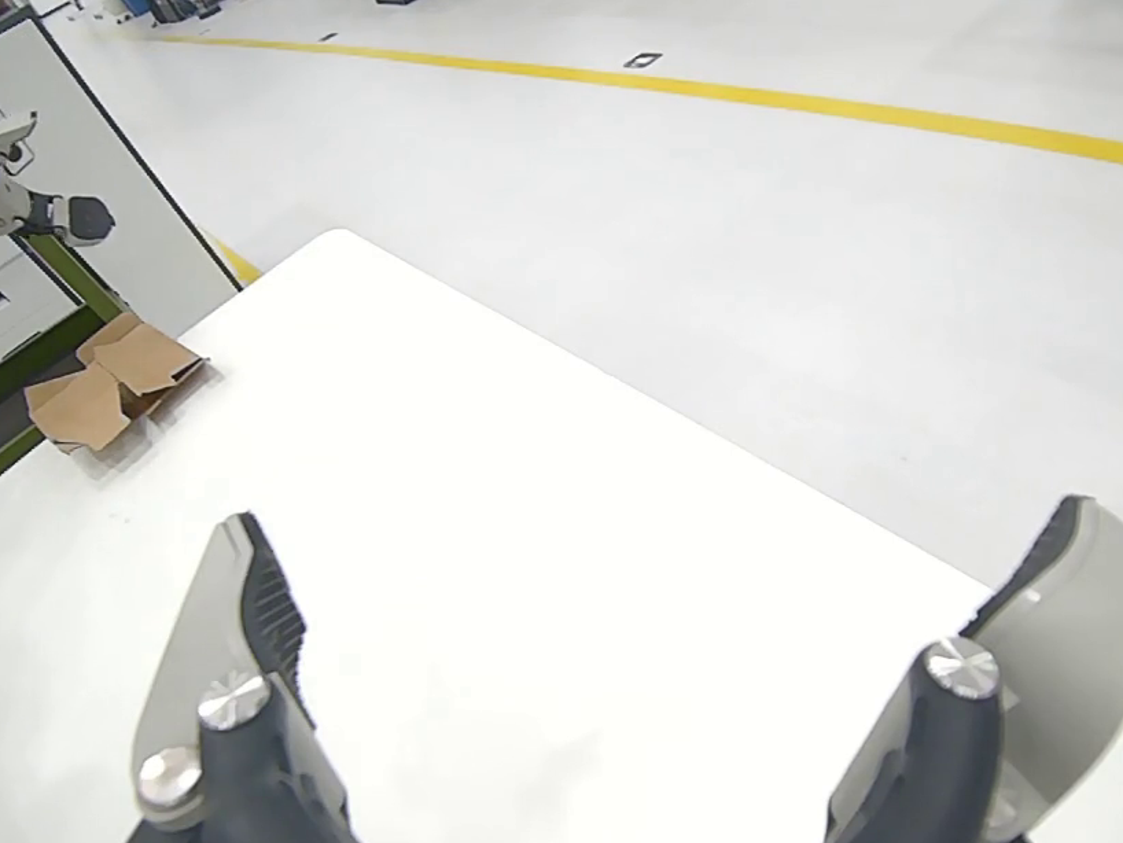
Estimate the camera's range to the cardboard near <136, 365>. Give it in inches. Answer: 23.2
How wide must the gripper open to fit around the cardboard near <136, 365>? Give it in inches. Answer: 5.3
